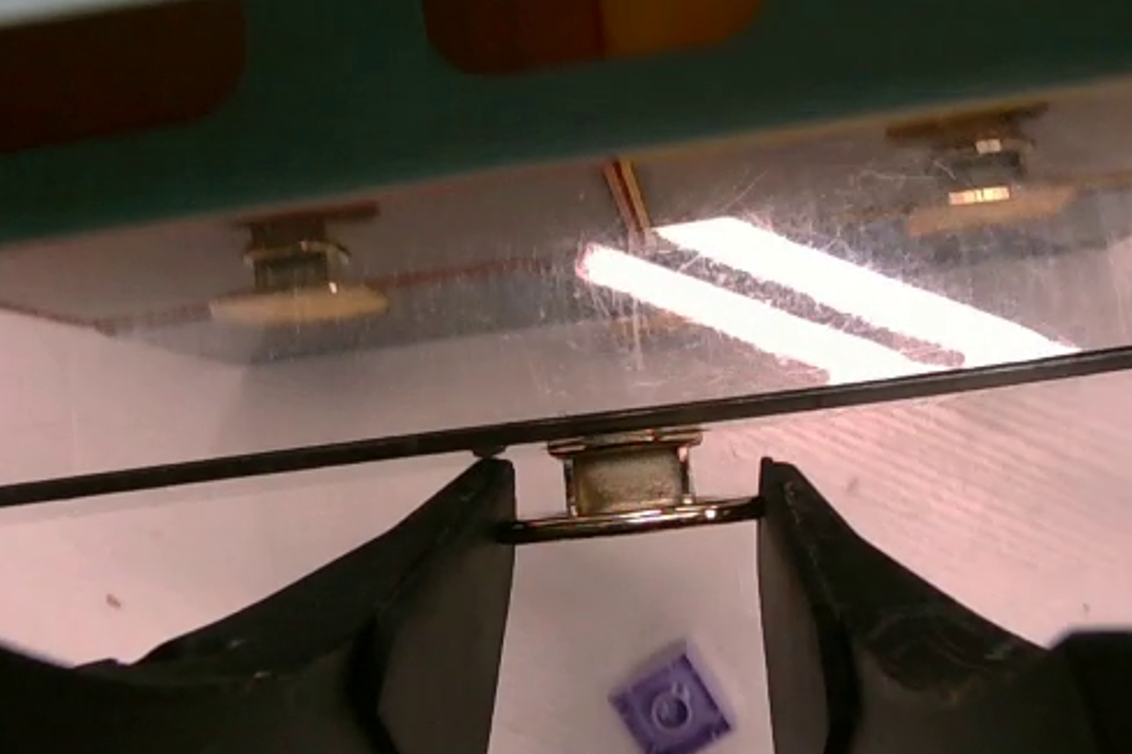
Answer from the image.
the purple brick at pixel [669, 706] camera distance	30.5 centimetres
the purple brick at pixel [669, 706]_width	3.0 centimetres
